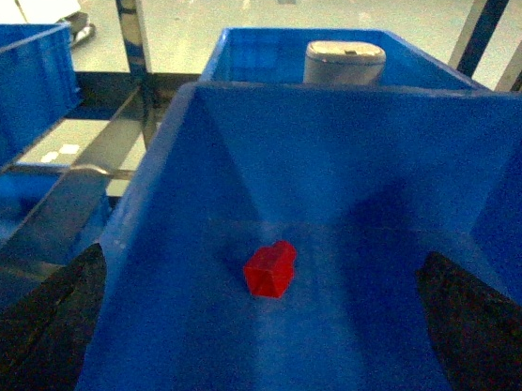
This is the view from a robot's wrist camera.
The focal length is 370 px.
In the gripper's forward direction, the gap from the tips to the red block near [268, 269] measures 18.1 centimeters.
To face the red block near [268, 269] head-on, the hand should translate 2.7 centimeters right and 18.3 centimeters down.
